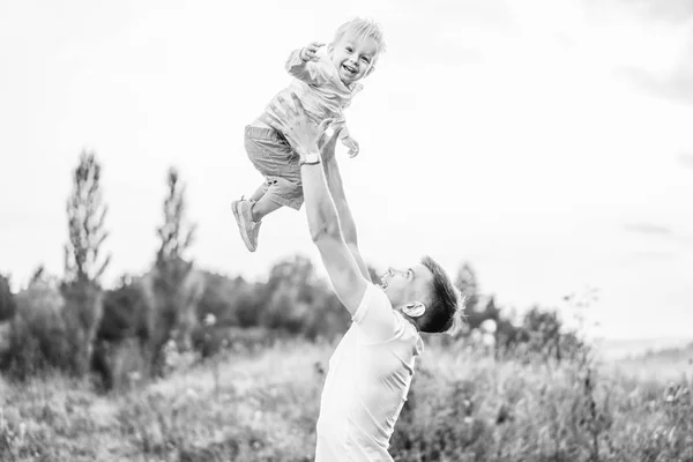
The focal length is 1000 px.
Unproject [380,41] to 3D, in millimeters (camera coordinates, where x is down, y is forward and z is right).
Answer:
(-640, 3359, 115)

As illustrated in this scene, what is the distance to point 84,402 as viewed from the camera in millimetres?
10586

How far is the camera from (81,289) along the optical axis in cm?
1423

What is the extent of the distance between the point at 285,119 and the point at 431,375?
190 inches

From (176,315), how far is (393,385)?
1127cm

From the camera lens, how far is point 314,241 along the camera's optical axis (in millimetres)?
3137

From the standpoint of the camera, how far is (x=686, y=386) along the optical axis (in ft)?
26.8

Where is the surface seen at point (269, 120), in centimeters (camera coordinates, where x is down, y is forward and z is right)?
(-38, 340, -26)

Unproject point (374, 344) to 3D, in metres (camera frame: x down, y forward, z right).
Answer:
(0.39, 3.38, 0.10)

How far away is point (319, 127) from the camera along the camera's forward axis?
3289mm

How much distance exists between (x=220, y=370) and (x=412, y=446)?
14.3 ft

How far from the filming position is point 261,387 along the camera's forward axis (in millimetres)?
9195

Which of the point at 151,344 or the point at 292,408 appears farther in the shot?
the point at 151,344

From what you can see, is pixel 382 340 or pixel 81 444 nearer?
pixel 382 340

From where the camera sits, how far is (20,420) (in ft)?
29.8

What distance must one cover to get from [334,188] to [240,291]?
14.8 meters

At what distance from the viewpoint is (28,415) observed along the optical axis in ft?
30.9

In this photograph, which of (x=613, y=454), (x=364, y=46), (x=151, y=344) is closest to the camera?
(x=364, y=46)

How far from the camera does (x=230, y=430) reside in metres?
8.06

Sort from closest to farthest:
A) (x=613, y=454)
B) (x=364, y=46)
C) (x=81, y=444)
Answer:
1. (x=364, y=46)
2. (x=613, y=454)
3. (x=81, y=444)

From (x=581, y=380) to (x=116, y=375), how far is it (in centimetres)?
684

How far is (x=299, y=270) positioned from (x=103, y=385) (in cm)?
824

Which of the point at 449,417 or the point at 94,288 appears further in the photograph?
the point at 94,288
